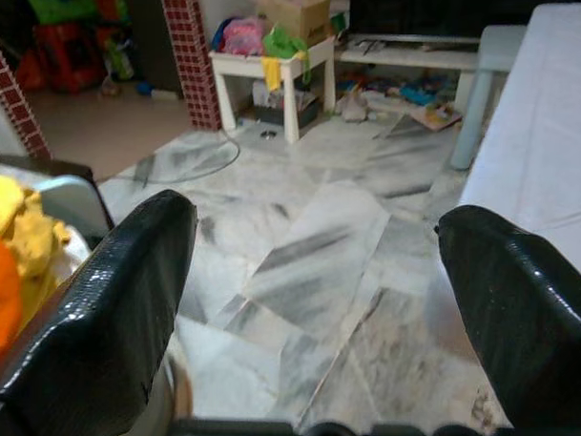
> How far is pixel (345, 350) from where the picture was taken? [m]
Somewhere near 0.982 m.
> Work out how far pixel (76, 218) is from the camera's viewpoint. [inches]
Depth: 20.5 in.
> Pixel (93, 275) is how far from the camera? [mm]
About 63 mm.
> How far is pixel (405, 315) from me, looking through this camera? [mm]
Maybe 1052 mm.
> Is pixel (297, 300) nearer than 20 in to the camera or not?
No
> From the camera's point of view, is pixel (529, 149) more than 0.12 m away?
Yes
